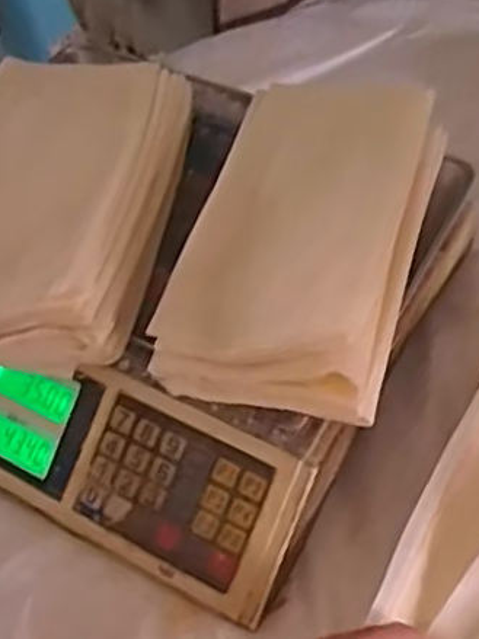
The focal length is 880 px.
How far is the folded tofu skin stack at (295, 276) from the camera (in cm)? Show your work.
Edge pixels: (341, 84), (256, 407)
Physical size ≈ 19.4 cm
Size in the image = √((341 - 256)² + (407 - 84)²) = 334 px
Distance from the camera = focal length · physical size / size in the image = 880 · 19.4 / 334 = 51.1 cm
